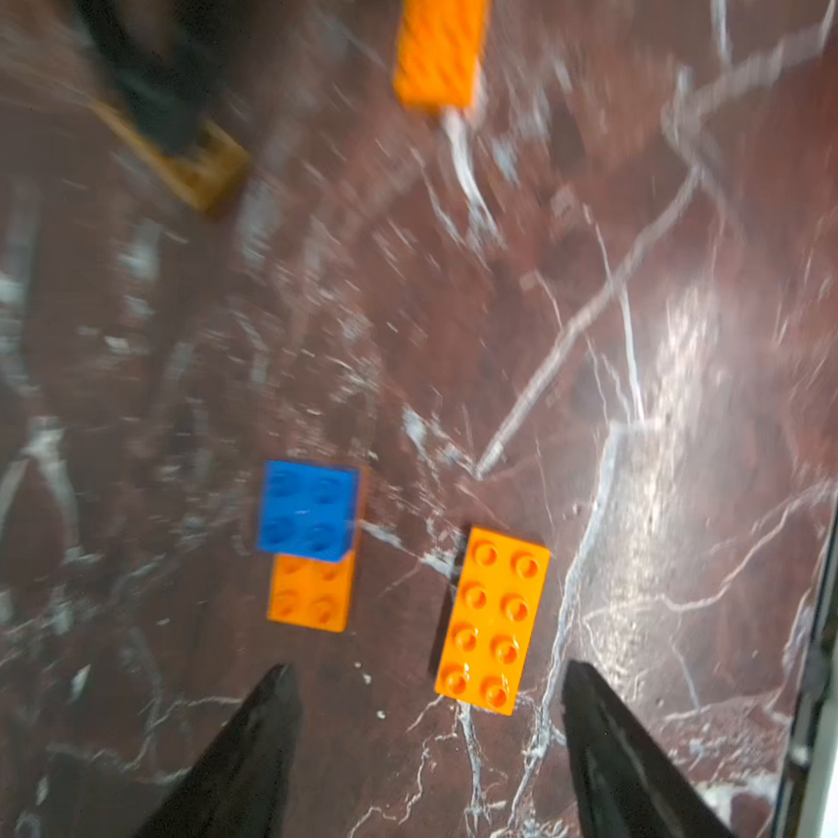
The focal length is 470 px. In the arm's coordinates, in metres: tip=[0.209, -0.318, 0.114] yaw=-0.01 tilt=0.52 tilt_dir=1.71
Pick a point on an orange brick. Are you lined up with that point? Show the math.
Orange brick: at (503, 577)
Spot straight below the gripper: (449, 556)
Offset right in the image: about 0.021 m
Offset up in the image: about -0.005 m
Image right, in the arm's axes = (cos(yaw), sin(yaw)) = (cos(-0.01), sin(-0.01)) = (1.000, -0.010)
Image up, in the arm's axes = (-sin(yaw), cos(yaw)) = (0.010, 1.000)
Move = offset right * image right + offset up * image up = 0.021 * (1.000, -0.010) + (-0.005) * (0.010, 1.000) = (0.021, -0.005) m
Target = tip + move = (0.209, -0.318) + (0.021, -0.005) = (0.230, -0.323) m
Length of the move = sqrt(0.021^2 + (-0.005)^2) = 0.022 m
Lined up (within 0.02 m)? 0.022 >= 0.02, so no
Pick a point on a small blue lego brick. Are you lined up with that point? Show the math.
Small blue lego brick: at (307, 516)
Spot straight below the gripper: (449, 556)
Offset right in the image: about -0.051 m
Offset up in the image: about 0.020 m
Image right, in the arm's axes = (cos(yaw), sin(yaw)) = (cos(-0.01), sin(-0.01)) = (1.000, -0.010)
Image up, in the arm's axes = (-sin(yaw), cos(yaw)) = (0.010, 1.000)
Move = offset right * image right + offset up * image up = -0.051 * (1.000, -0.010) + 0.020 * (0.010, 1.000) = (-0.051, 0.021) m
Target = tip + move = (0.209, -0.318) + (-0.051, 0.021) = (0.158, -0.297) m
Length of the move = sqrt((-0.051)^2 + 0.021^2) = 0.055 m
Lined up (within 0.02 m)? 0.055 >= 0.02, so no
